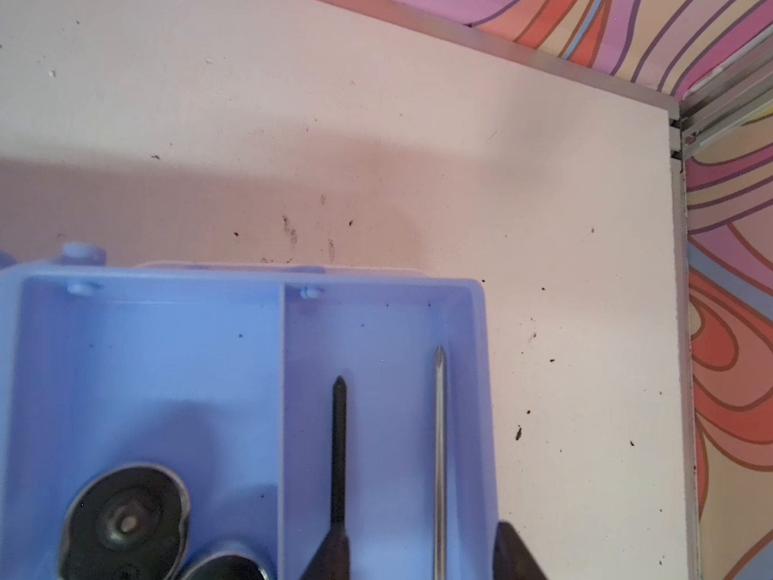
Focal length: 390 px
For the blue divided tray at pixel (153, 350) to get to the black screwdriver shaft at pixel (339, 447), it must be dragged across the image to the right.
Vertical direction in the photo, the silver screwdriver shaft at pixel (440, 459) to the blue divided tray at pixel (153, 350): up.
Shifting the silver screwdriver shaft at pixel (440, 459) onto where the black screwdriver shaft at pixel (339, 447) is means going, along the camera's axes, 3.3 cm left, 0.7 cm up and 1.0 cm back.
